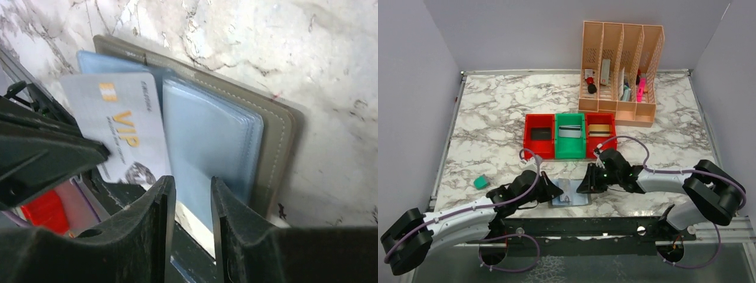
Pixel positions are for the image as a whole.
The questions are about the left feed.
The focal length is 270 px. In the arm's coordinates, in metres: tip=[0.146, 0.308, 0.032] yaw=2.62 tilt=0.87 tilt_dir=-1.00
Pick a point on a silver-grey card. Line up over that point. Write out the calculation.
Silver-grey card: at (118, 131)
Spot straight below the gripper: (203, 175)
Offset right in the image ≈ -0.051 m
Offset up in the image ≈ 0.019 m
Image right, in the arm's axes = (cos(yaw), sin(yaw)) = (cos(2.62), sin(2.62)) = (-0.867, 0.498)
Image up, in the arm's axes = (-sin(yaw), cos(yaw)) = (-0.498, -0.867)
Move = offset right · image right + offset up · image up = -0.051 · (-0.867, 0.498) + 0.019 · (-0.498, -0.867) = (0.035, -0.042) m
Target = tip + move = (0.146, 0.308) + (0.035, -0.042) = (0.181, 0.266) m
Length of the move = √(0.035² + (-0.042)²) = 0.055 m
Lined up before moving (within 0.02 m)? 0.055 ≥ 0.02, so no
